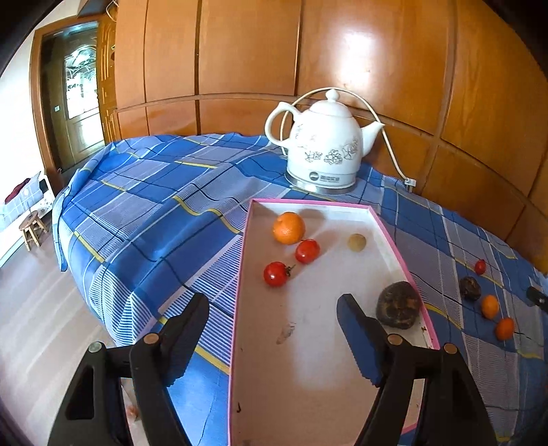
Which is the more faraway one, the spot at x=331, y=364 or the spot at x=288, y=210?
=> The spot at x=288, y=210.
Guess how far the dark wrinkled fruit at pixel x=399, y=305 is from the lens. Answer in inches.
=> 6.9 in.
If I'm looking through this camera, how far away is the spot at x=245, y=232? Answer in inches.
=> 9.6 in.
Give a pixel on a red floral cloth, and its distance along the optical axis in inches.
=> No red floral cloth in this image.
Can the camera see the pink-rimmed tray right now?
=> Yes.
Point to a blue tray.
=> Not in this picture.
